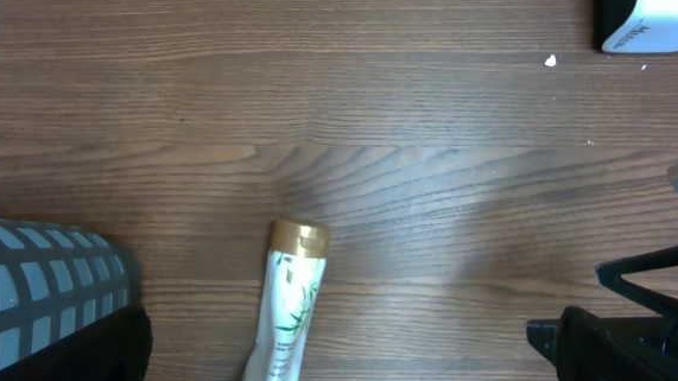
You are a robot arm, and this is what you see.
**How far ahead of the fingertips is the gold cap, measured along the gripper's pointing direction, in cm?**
18.4

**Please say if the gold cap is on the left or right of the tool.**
left

